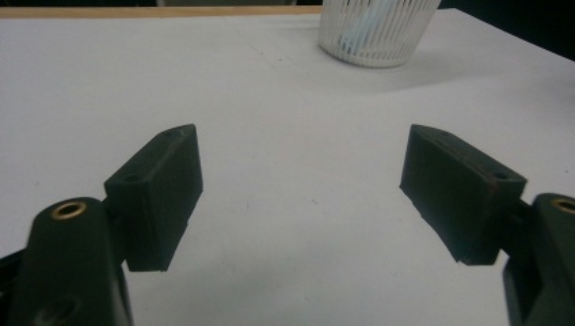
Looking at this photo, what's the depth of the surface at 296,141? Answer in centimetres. I'd estimate 23.0 cm.
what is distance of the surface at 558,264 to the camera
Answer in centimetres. Approximately 5.6 cm.
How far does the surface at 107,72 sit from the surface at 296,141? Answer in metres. It's about 0.178 m.
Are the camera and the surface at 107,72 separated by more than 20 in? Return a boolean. False
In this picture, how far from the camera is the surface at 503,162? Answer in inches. About 10.1 in.
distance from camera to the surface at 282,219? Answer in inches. It's about 6.9 in away.
